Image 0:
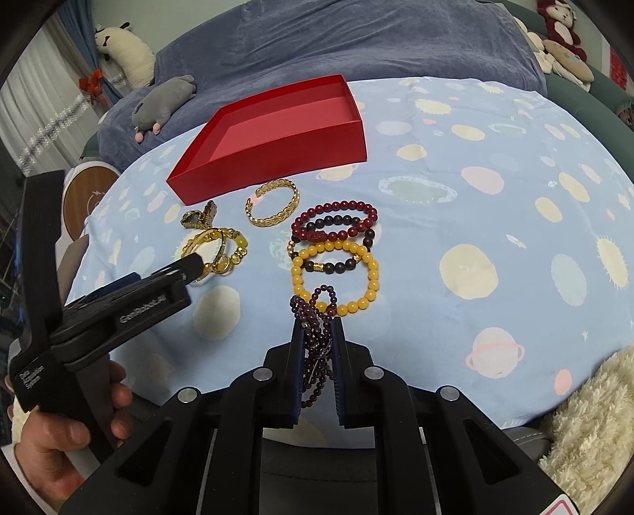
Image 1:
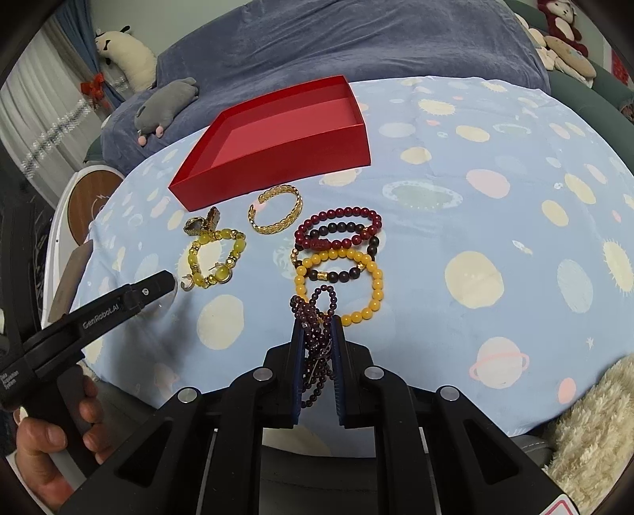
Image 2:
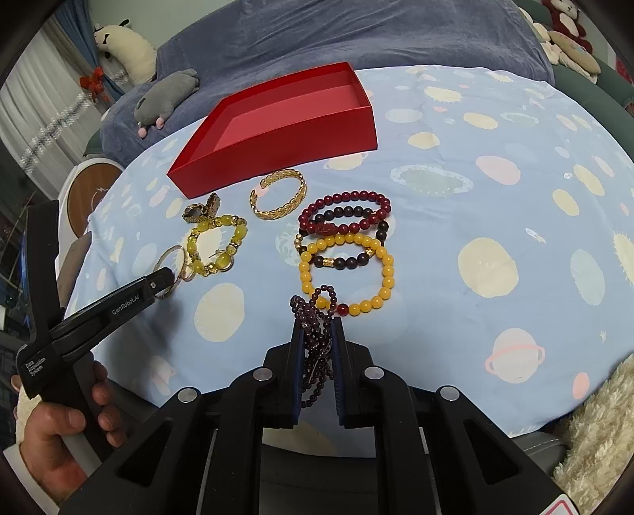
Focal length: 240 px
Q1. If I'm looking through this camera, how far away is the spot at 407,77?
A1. around 0.331 metres

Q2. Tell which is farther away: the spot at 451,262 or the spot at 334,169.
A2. the spot at 334,169

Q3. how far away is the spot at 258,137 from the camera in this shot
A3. around 0.211 metres

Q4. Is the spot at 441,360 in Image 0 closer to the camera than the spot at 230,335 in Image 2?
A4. yes

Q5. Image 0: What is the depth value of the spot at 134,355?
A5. around 0.183 metres

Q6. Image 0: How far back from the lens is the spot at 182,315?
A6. around 0.196 metres

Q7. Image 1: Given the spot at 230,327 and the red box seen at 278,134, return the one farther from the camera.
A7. the red box seen at 278,134

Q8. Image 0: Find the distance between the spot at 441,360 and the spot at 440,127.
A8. around 0.289 metres

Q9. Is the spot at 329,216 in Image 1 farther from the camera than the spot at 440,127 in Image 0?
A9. no

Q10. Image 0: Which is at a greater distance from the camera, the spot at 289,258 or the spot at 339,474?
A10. the spot at 289,258

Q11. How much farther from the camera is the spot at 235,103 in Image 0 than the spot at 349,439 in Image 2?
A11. 0.259 metres

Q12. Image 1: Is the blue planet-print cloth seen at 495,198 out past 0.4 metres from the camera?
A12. no

